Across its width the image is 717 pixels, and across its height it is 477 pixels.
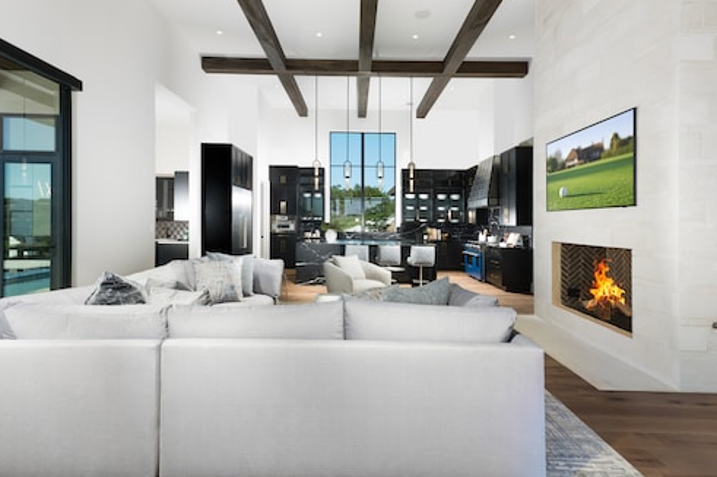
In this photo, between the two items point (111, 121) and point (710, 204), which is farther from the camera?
point (111, 121)

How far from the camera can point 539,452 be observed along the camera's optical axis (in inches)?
75.8

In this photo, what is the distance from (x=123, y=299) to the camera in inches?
102

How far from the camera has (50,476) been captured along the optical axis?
1913mm

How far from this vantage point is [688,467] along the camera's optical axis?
219 cm

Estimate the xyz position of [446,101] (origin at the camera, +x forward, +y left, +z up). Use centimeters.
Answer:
(1019, -192, 302)

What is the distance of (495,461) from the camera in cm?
192

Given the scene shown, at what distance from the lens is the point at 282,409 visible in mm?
1920

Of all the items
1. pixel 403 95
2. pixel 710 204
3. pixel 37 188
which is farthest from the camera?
pixel 403 95

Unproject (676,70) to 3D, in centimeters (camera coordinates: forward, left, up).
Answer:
(319, -218, 115)

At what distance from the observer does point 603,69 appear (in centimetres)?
404

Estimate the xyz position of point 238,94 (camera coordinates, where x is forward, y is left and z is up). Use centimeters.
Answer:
(863, 224, 271)

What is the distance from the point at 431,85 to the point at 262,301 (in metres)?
5.21

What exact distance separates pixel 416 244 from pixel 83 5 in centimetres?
556

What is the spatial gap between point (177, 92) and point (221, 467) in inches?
222

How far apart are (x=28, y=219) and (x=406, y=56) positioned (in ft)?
18.2

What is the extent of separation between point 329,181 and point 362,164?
0.94 m

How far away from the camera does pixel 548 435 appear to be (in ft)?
8.16

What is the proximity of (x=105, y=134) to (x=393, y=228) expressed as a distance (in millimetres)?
7815

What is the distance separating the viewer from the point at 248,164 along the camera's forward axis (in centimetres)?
869

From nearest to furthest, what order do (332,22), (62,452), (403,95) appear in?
1. (62,452)
2. (332,22)
3. (403,95)

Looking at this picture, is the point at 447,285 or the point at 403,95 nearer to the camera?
the point at 447,285

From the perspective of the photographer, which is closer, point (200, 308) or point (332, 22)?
point (200, 308)
